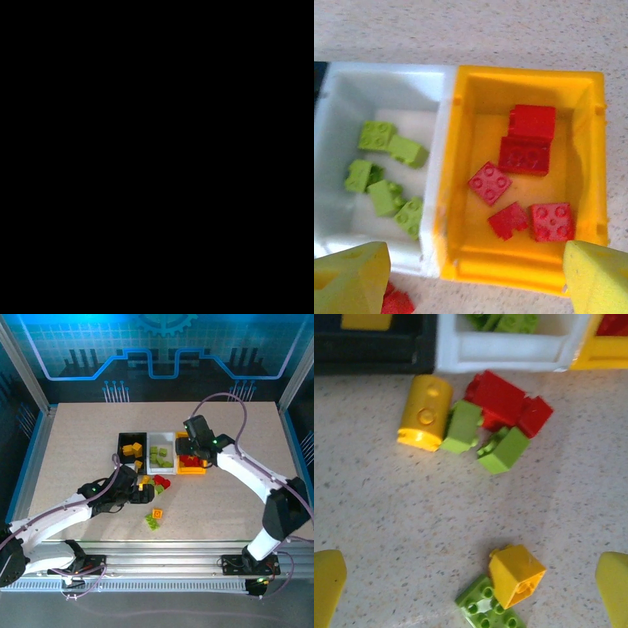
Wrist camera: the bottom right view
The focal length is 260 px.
- object width the orange brick at (516, 575) (mm): 39
- the green plate at (483, 611) to the orange brick at (516, 575) dist (mm): 43
- camera-to-green plate at (483, 611) distance (mm): 196
- depth reading for the yellow cylinder at (426, 412) (mm): 178
- depth to the orange brick at (516, 575) (mm): 181
